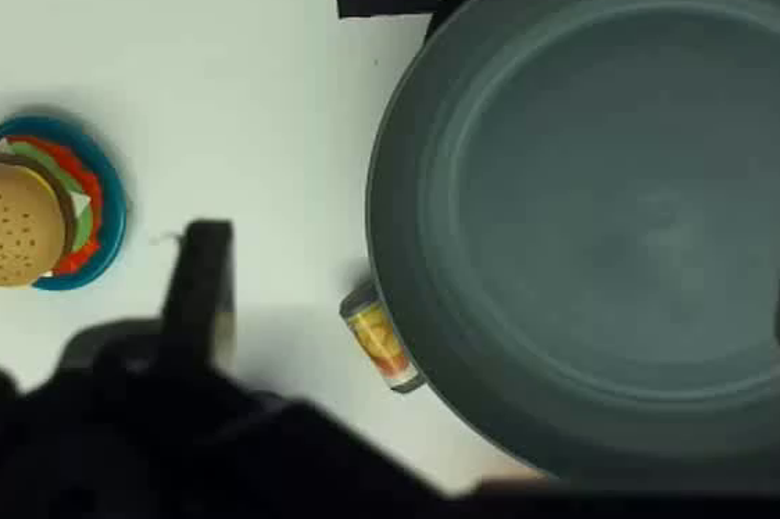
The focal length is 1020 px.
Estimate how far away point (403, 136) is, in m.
0.45
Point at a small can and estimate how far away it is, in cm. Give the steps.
Position in the image: (362, 308)
Edge pixels: (353, 291), (406, 392)
Size in the image = √((406 - 353)² + (392 - 291)²) = 114 px
Physical size ≈ 5.7 cm
Depth = focal length × physical size / size in the image = 1020 × 5.7 / 114 = 51.0 cm
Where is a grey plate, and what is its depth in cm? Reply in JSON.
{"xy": [689, 90], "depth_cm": 44.8}
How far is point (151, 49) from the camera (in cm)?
53.8
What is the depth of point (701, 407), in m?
0.46
